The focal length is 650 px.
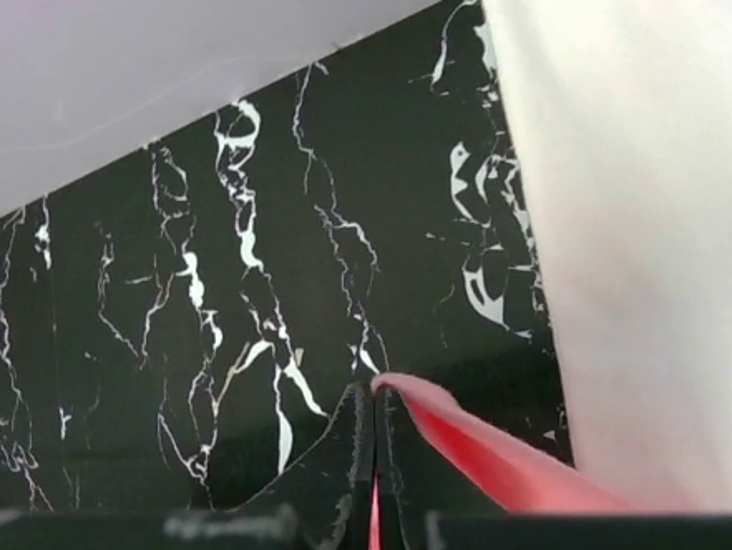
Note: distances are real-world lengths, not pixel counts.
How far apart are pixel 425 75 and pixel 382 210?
62 millimetres

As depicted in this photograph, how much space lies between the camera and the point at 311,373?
0.913 ft

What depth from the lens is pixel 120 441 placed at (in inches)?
12.31

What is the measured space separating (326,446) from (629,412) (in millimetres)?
127

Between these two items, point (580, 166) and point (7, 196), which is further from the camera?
point (7, 196)

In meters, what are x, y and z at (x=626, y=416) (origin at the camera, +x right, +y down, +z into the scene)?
(0.081, 0.044, 0.196)

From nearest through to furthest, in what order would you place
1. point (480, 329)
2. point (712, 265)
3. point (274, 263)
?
point (712, 265)
point (480, 329)
point (274, 263)

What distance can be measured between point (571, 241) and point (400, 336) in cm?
8.4

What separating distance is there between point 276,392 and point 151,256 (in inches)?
4.05

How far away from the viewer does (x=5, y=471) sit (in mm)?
340

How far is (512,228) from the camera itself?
257mm

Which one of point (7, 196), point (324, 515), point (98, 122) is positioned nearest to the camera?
point (324, 515)

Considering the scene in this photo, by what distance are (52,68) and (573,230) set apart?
0.228 metres

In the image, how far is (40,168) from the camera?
35.1cm

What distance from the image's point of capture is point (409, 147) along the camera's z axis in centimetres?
28.4

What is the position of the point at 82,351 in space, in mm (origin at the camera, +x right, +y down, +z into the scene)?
(-146, 40, 336)

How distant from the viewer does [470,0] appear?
11.37 inches

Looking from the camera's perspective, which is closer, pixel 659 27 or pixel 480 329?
pixel 659 27

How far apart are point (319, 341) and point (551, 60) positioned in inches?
5.63

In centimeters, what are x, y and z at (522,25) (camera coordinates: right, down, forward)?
(5.3, -8.4, 22.3)

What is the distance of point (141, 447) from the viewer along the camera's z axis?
1.004ft

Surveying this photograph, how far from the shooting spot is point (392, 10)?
29.6 cm

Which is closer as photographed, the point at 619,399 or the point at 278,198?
the point at 619,399
